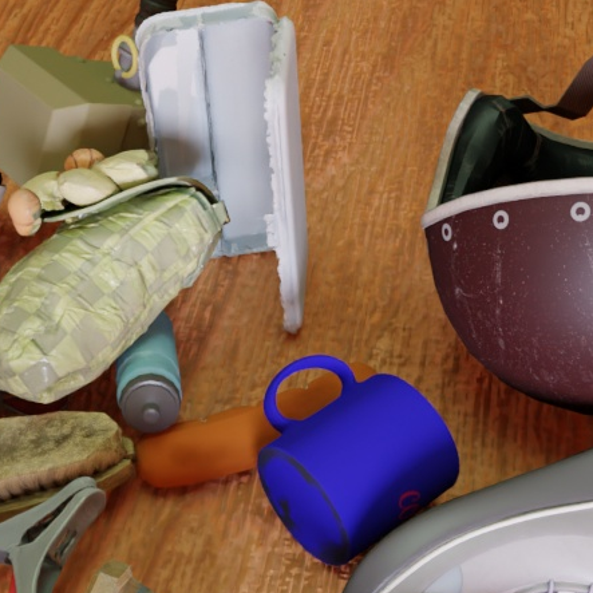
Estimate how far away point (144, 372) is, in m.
0.755
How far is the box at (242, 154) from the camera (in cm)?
80.3
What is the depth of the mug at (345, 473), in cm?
70.6
